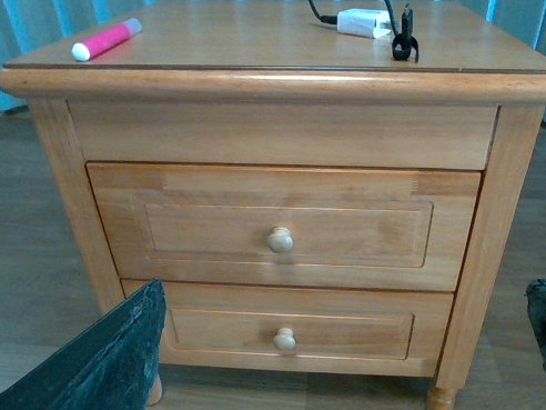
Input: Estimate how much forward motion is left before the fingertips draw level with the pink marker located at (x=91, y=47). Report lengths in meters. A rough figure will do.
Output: Around 0.33 meters.
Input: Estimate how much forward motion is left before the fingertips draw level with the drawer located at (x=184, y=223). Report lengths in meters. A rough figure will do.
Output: Around 0.29 meters.
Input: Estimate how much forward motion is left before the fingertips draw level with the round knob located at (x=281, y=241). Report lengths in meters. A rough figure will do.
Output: Around 0.27 meters.
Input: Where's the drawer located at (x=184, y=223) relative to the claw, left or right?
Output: Left.
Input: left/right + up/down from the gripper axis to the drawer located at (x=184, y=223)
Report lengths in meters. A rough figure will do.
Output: Left: 0.13 meters and down: 0.18 meters.
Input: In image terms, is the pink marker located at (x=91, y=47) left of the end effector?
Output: Yes.
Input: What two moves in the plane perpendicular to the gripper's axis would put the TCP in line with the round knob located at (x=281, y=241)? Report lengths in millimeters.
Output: Left: 29 millimeters and down: 186 millimeters.
